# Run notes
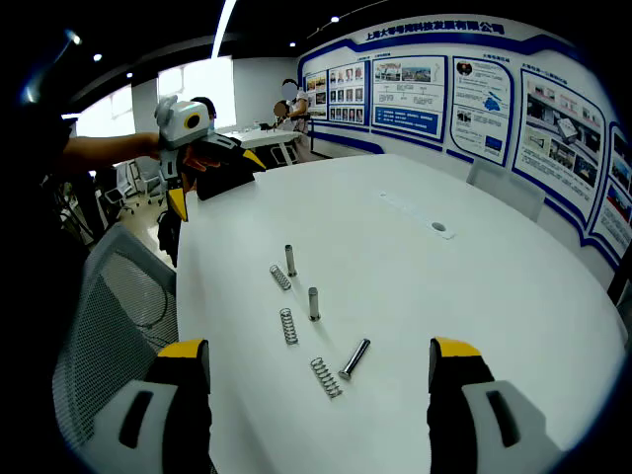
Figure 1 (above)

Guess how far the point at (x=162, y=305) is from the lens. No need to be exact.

Roughly 290 mm.

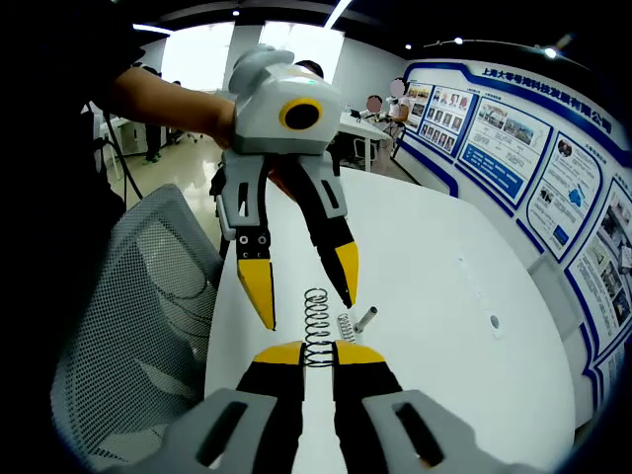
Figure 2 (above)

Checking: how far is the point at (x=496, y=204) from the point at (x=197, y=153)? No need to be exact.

Just about 3945 mm.

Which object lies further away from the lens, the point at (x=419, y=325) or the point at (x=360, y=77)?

The point at (x=360, y=77), it's more distant.

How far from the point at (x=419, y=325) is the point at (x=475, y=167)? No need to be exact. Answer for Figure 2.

Looks like 2648 mm.

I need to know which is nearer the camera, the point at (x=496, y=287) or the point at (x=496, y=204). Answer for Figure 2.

The point at (x=496, y=287) sits closer.

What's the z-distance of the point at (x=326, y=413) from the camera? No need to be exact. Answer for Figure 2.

194 mm or so.

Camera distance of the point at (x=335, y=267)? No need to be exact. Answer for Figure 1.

Around 367 mm.

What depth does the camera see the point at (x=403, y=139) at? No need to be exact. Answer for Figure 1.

2252 mm.

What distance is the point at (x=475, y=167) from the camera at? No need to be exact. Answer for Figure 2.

1943 mm or so.

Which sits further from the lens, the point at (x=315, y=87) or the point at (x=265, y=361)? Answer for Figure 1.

The point at (x=315, y=87) is the farther one.

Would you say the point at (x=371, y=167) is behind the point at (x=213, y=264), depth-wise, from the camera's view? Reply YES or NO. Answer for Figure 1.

YES

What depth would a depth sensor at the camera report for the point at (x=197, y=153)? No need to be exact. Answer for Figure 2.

The depth is 2468 mm.

